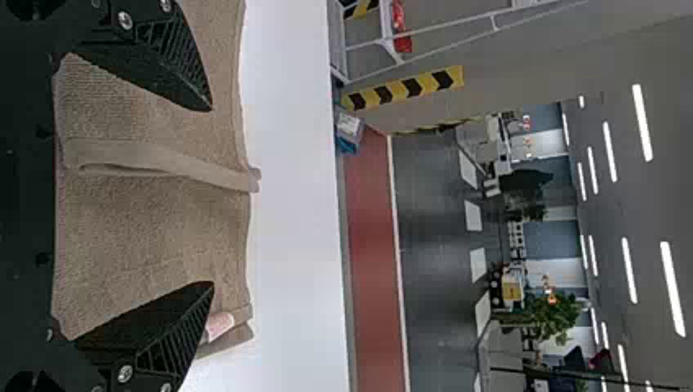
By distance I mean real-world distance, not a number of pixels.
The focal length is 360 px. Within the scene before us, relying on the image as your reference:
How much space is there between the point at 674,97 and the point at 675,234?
1776 mm

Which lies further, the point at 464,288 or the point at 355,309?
the point at 464,288

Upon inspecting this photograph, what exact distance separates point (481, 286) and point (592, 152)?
4.922m

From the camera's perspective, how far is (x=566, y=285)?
1369.2 centimetres

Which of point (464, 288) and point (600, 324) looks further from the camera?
point (600, 324)

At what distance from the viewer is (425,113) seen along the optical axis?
2.558 meters

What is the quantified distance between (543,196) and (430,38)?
12897mm

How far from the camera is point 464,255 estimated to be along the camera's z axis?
598.8 cm

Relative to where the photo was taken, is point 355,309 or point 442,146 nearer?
point 355,309

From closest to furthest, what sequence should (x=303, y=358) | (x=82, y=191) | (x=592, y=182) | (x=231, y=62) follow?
(x=82, y=191)
(x=231, y=62)
(x=303, y=358)
(x=592, y=182)

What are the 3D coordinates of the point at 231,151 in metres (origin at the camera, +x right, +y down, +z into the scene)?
(-0.113, -0.041, 0.333)

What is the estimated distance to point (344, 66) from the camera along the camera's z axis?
2.318m

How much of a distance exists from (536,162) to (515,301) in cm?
684.5

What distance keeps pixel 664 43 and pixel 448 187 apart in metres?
3.703

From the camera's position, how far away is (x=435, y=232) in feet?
14.455

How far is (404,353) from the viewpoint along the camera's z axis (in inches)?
116.09

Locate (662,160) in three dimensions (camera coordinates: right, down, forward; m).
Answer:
(4.165, -0.451, 4.710)

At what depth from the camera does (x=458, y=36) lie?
6.669ft

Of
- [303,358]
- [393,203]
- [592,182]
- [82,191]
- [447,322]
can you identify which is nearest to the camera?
[82,191]

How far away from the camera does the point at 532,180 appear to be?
8635 mm

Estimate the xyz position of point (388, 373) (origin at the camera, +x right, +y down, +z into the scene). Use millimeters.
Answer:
(268, 1319, 2603)

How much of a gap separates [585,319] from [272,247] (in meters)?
15.284

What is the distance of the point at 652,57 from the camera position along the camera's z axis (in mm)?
1934
